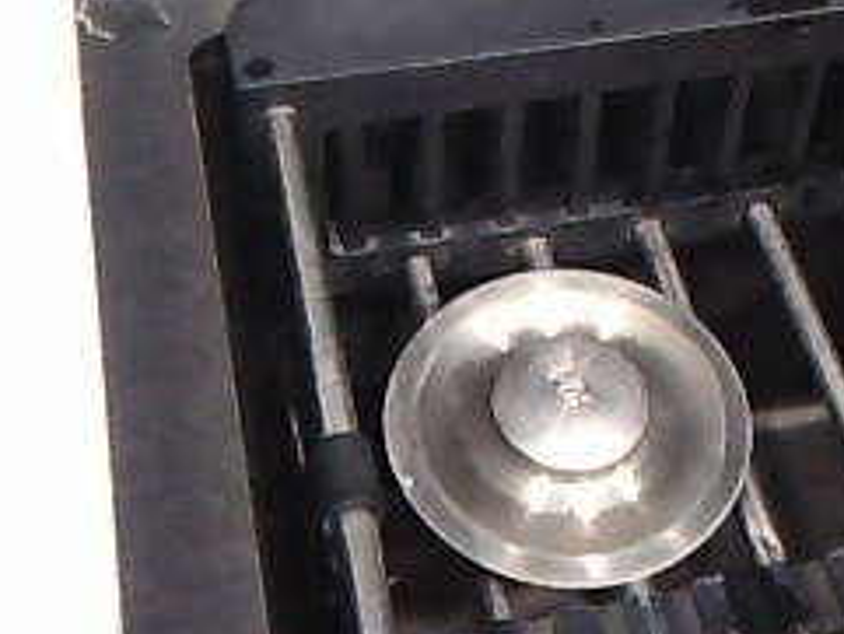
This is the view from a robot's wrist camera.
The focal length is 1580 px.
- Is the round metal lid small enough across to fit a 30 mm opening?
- no
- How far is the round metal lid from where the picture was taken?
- Around 366 mm.
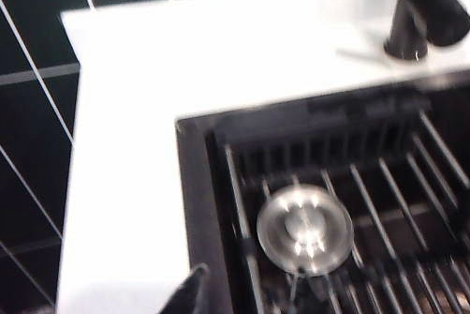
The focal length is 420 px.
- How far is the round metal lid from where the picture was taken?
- Around 377 mm.
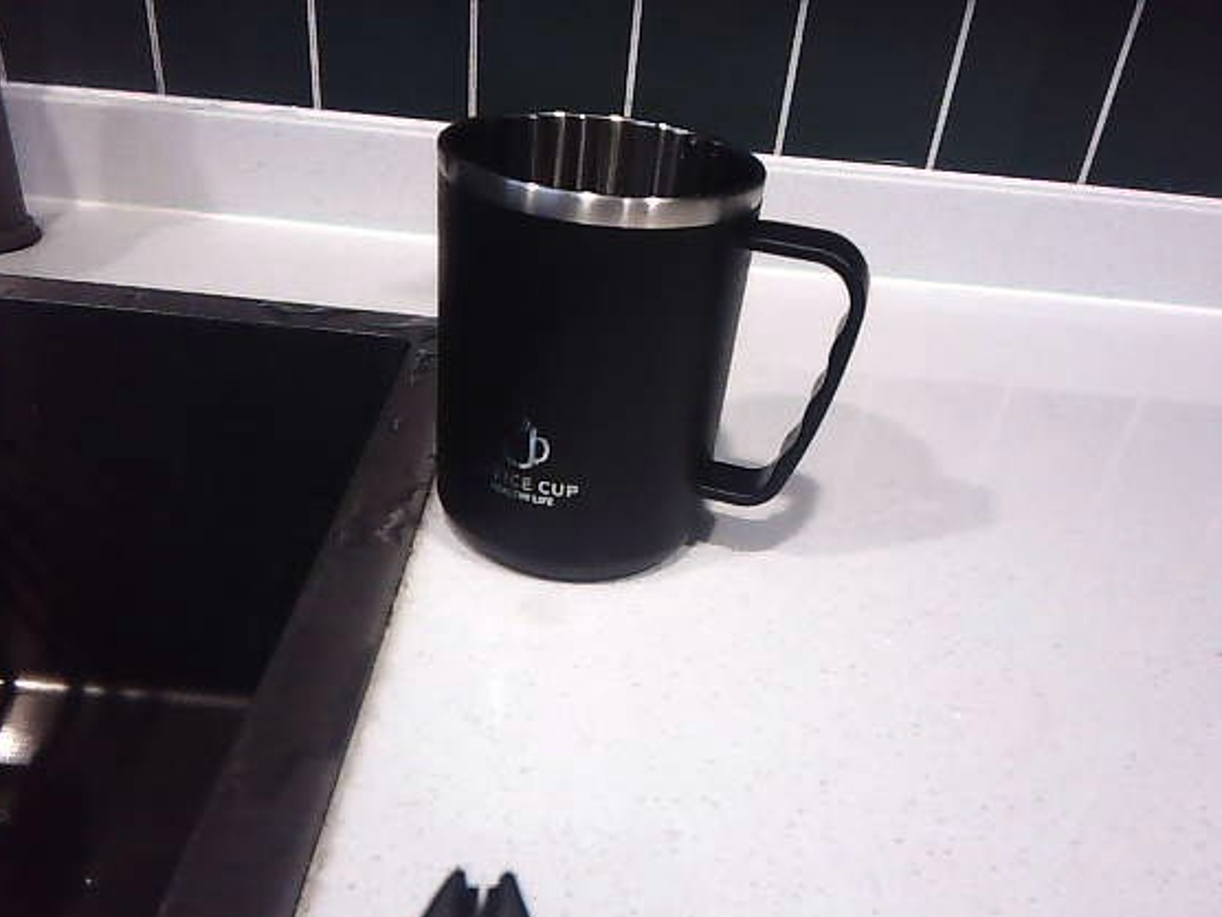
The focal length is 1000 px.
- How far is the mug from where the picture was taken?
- Around 229 mm.
